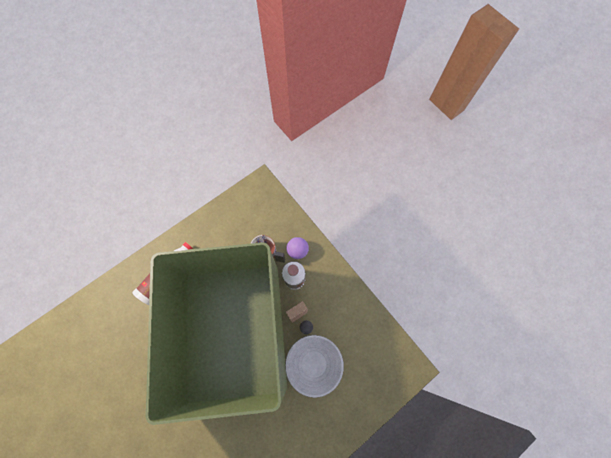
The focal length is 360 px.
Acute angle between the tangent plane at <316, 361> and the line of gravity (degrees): 90 deg
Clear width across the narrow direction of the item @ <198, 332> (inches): 11 inches
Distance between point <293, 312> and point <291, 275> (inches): 4 inches
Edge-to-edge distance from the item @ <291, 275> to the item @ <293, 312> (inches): 2 inches
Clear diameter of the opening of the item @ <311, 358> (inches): 6 inches
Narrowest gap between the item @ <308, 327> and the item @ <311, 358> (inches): 1 inch
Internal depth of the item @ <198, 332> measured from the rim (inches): 10 inches
